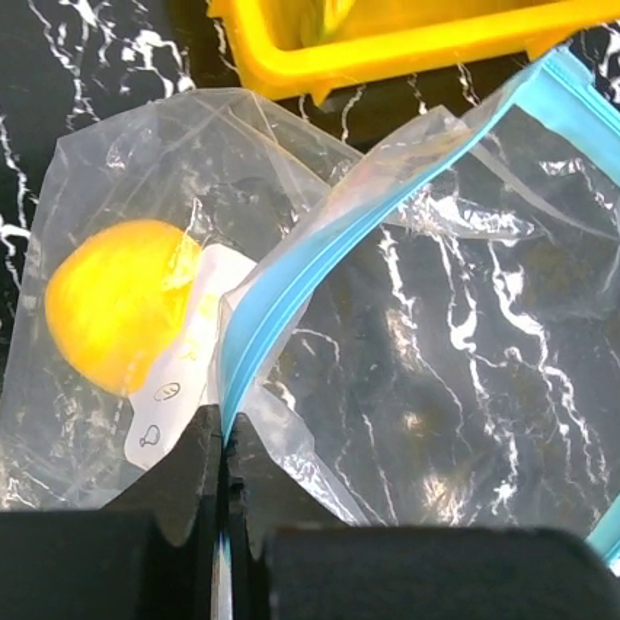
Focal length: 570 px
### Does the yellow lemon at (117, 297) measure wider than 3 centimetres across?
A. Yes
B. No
A.

